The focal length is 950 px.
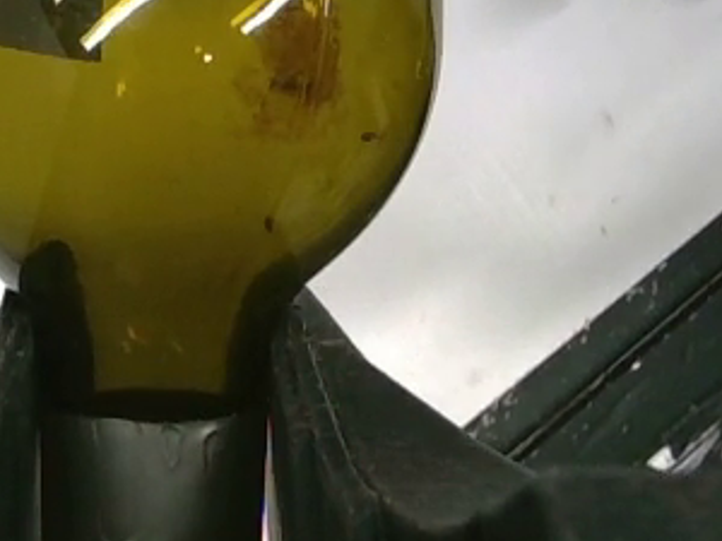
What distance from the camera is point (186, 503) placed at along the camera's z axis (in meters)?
0.115

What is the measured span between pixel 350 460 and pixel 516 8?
0.520 meters

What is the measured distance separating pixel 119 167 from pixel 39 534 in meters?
0.047

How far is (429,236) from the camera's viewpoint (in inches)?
21.31

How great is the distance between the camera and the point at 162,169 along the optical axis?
10.2 cm

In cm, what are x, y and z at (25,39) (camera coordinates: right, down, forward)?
(-3.7, -2.5, 9.7)

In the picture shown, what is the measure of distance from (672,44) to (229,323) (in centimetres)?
54.2

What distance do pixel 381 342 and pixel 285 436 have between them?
0.421 metres

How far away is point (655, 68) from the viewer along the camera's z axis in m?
0.592

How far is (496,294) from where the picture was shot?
55.3 cm

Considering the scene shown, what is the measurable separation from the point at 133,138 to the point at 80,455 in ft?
0.131

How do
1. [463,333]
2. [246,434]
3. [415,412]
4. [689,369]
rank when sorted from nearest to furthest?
[415,412] → [246,434] → [463,333] → [689,369]

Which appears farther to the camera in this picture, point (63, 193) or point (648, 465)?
point (648, 465)

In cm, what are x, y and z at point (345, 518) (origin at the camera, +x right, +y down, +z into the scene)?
(-0.1, 1.9, 7.5)

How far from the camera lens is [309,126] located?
0.108 metres

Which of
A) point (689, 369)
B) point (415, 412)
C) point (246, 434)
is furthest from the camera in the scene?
point (689, 369)

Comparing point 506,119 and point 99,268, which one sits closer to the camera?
point 99,268

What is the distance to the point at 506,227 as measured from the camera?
55.7cm

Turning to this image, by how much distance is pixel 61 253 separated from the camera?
0.107m

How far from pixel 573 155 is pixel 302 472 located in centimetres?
49.8

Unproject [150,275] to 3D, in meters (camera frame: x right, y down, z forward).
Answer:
(-0.025, 0.001, 0.109)

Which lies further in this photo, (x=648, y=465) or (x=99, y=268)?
(x=648, y=465)

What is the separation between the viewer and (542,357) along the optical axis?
1.840 feet
